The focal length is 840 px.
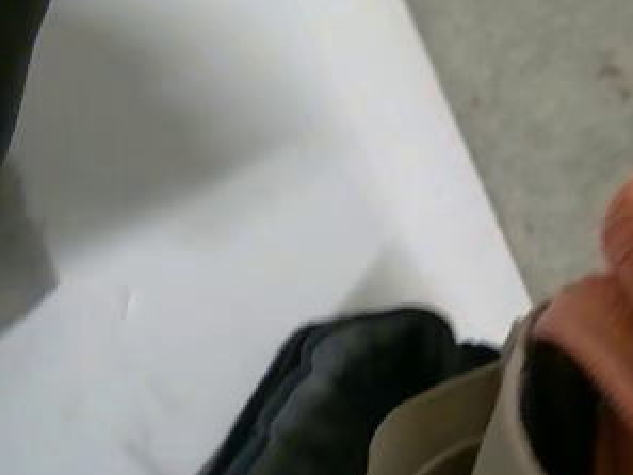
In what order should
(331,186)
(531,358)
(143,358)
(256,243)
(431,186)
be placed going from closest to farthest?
(531,358) → (143,358) → (256,243) → (331,186) → (431,186)

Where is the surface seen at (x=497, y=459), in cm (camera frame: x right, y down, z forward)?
(3.1, 3.8, 14.3)

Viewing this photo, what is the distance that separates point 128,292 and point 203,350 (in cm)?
3.1

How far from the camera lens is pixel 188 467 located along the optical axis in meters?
0.228

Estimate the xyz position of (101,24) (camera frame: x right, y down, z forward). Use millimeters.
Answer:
(-62, -63, 252)

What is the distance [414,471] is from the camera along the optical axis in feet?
0.612

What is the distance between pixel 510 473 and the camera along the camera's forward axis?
0.447 ft

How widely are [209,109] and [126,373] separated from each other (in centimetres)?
10.4

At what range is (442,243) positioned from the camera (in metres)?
0.452

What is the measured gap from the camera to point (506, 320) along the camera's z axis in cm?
51.6

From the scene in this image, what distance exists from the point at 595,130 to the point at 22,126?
1.328 feet

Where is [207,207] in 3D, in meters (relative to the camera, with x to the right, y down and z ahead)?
(-0.033, -0.010, 0.270)

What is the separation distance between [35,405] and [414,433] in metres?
0.084

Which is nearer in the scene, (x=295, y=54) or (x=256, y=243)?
(x=256, y=243)

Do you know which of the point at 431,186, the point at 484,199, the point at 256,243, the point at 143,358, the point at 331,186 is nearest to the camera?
the point at 143,358

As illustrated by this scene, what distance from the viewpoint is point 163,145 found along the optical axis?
0.260 metres

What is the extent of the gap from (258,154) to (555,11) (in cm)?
28.8

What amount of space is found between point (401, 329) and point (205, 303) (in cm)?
5.9

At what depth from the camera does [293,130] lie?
33.9 centimetres

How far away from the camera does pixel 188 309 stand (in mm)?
246

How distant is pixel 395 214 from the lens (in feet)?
1.337

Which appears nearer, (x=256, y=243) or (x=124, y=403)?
(x=124, y=403)

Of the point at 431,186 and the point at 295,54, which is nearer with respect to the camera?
the point at 295,54
